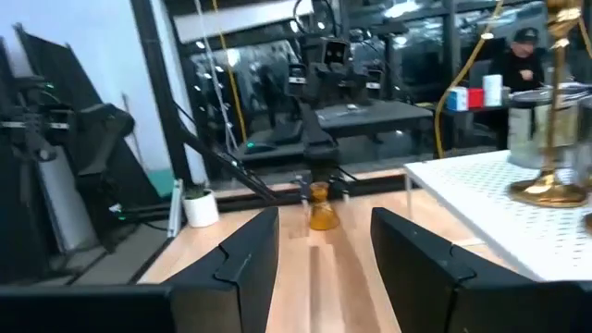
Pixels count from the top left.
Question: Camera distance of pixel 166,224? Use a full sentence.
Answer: The distance from the camera to pixel 166,224 is 78.0 cm.

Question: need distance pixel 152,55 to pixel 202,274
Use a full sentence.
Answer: The direct distance between pixel 152,55 and pixel 202,274 works out to 76.8 cm.

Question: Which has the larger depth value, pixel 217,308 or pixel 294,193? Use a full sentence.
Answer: Of the two, pixel 217,308 and pixel 294,193, the farther is pixel 294,193.

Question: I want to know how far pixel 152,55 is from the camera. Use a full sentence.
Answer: Relative to the camera, pixel 152,55 sits at a depth of 69.5 cm.

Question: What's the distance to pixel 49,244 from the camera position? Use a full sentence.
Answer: The estimated depth of pixel 49,244 from the camera is 253.6 cm.

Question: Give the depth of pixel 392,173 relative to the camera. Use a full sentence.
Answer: Pixel 392,173 lies at roughly 91.1 cm from the camera.

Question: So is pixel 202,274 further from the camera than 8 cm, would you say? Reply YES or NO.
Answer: NO

